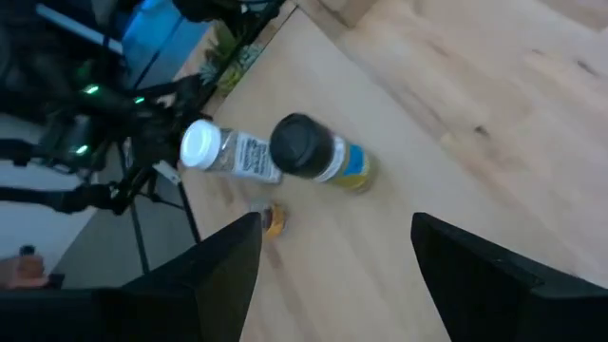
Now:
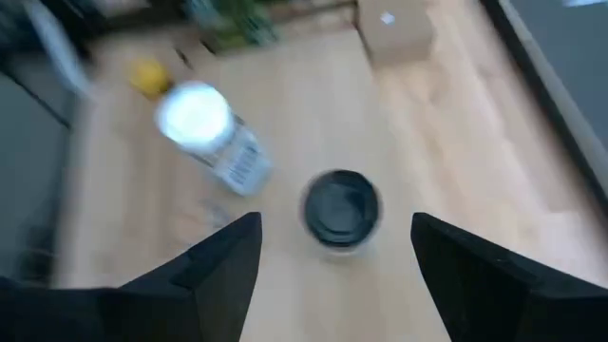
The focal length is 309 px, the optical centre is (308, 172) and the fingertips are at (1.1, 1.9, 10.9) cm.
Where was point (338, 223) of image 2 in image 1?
[296, 152]
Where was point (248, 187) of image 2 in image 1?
[270, 173]
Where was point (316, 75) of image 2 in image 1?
[287, 61]
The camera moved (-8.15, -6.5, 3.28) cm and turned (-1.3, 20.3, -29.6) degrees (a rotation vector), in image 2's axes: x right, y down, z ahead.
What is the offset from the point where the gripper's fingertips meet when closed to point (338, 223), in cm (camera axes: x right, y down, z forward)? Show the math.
In image 1: (296, 152)
Lens distortion: small
Corrected for the turn = (296, 152) rotated by (1.3, -20.3, 29.6) degrees = (200, 111)
Parallax in x = 200 − 338 = -138 px
Pixels from centre = 200 − 308 = -108 px
Depth = (focal length × move right − pixels from centre × move ahead) ÷ parallax = (309 × (-8.15) − (-108) × 3.28) ÷ (-138) = (-2518.35 − (-354.24)) ÷ (-138) = -2164.11 ÷ (-138) = 15.7 cm
Right of the camera = (x − centre x) × depth ÷ focal length = (338 − 308) × 15.7 ÷ 309 = 1.5 cm
Down from the camera = (y − centre y) × depth ÷ focal length = (223 − 172) × 15.7 ÷ 309 = 2.6 cm
From the fingertips = (right, down, depth) − fingertips = (1.5, 2.6, 15.7) − (1.1, 1.9, 10.9) = (0.4, 0.7, 4.8) cm
Between the fingers? no
